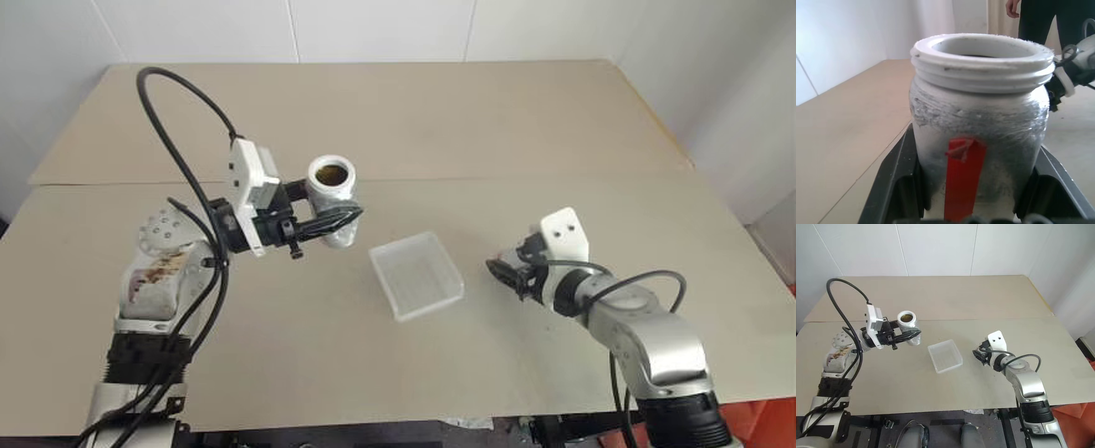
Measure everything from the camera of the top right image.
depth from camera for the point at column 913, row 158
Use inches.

I'd say 2.5 in.

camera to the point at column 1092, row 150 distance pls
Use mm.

268 mm or so.

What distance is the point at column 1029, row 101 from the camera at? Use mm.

55 mm, roughly.

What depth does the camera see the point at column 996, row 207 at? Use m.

Maybe 0.064 m.

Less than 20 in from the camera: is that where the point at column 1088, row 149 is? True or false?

True.

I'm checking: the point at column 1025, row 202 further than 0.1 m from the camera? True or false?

False.

